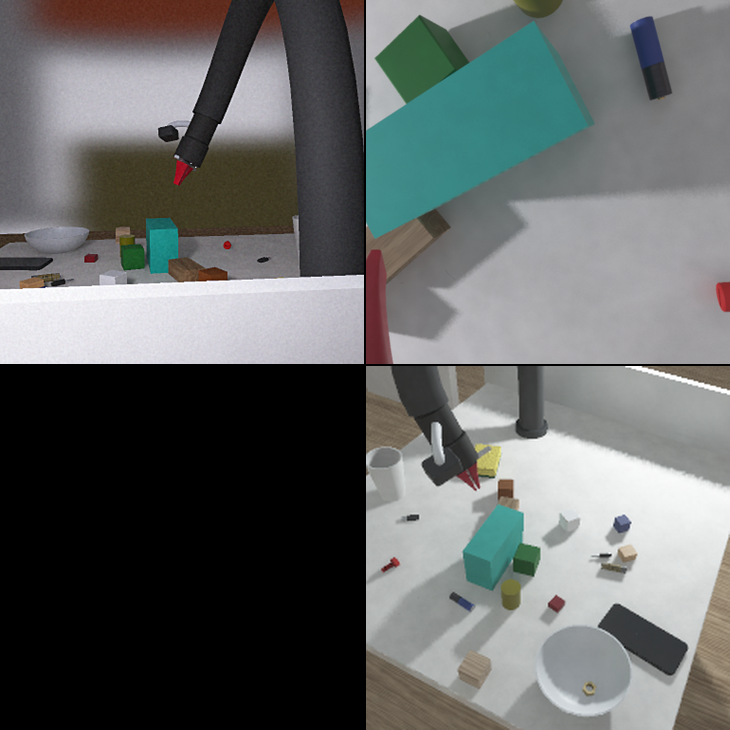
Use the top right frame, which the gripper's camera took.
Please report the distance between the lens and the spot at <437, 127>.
~7.5 inches
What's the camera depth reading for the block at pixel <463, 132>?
~7.4 inches
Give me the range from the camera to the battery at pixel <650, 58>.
~9.3 inches
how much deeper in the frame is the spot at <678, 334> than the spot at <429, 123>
~3.4 inches
